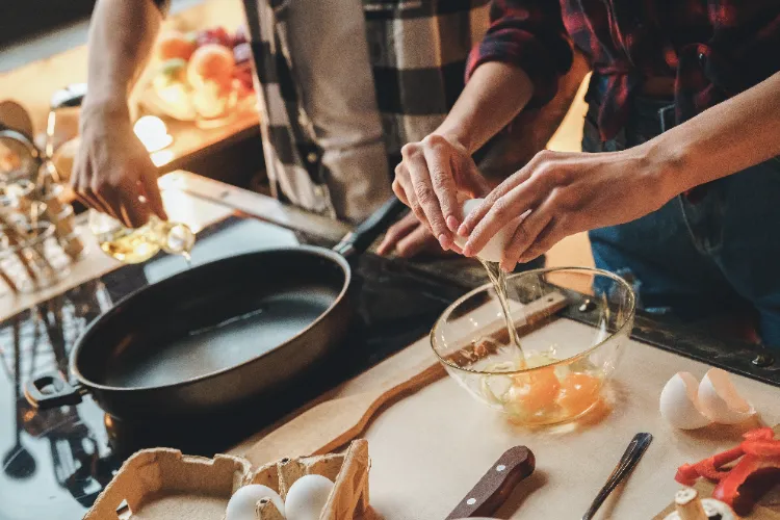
How far does the glass mixing bowl seen at column 547, row 338 lie from the point of view of this shot? (in inches) A rough figure will do.
=> around 48 in
how far between the white egg seen at column 494, row 241 and the black frying pan seen at column 215, row 331
(in inches) A rough figure will do.
=> around 16 in
Edge to edge, how wide is the glass mixing bowl seen at column 547, row 338? (in inches) A rough figure will do.
=> around 7 in
Is the red bell pepper slice seen at column 708, row 467 more than 1.3 in in width? Answer yes or no.
=> no
